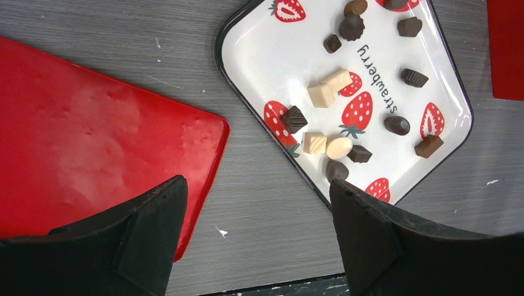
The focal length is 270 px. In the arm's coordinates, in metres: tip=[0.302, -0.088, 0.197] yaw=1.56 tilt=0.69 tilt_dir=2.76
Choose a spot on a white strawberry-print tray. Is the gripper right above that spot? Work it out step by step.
White strawberry-print tray: at (275, 61)
Going straight down, the gripper lands at: (215, 130)
Offset right in the image: about 0.072 m
Offset up in the image: about 0.080 m
Image right, in the arm's axes = (cos(yaw), sin(yaw)) = (cos(1.56), sin(1.56)) = (0.011, 1.000)
Image up, in the arm's axes = (-sin(yaw), cos(yaw)) = (-1.000, 0.011)
Move = offset right * image right + offset up * image up = 0.072 * (0.011, 1.000) + 0.080 * (-1.000, 0.011) = (-0.079, 0.073) m
Target = tip + move = (0.302, -0.088) + (-0.079, 0.073) = (0.223, -0.015) m
Length of the move = sqrt((-0.079)^2 + 0.073^2) = 0.108 m
Lined up (within 0.02 m)? 0.108 >= 0.02, so no
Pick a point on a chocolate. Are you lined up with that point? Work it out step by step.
Chocolate: at (432, 143)
Going straight down, the gripper lands at: (215, 130)
Offset right in the image: about 0.316 m
Offset up in the image: about -0.031 m
Image right, in the arm's axes = (cos(yaw), sin(yaw)) = (cos(1.56), sin(1.56)) = (0.011, 1.000)
Image up, in the arm's axes = (-sin(yaw), cos(yaw)) = (-1.000, 0.011)
Move = offset right * image right + offset up * image up = 0.316 * (0.011, 1.000) + (-0.031) * (-1.000, 0.011) = (0.034, 0.316) m
Target = tip + move = (0.302, -0.088) + (0.034, 0.316) = (0.336, 0.228) m
Length of the move = sqrt(0.034^2 + 0.316^2) = 0.318 m
Lined up (within 0.02 m)? 0.318 >= 0.02, so no
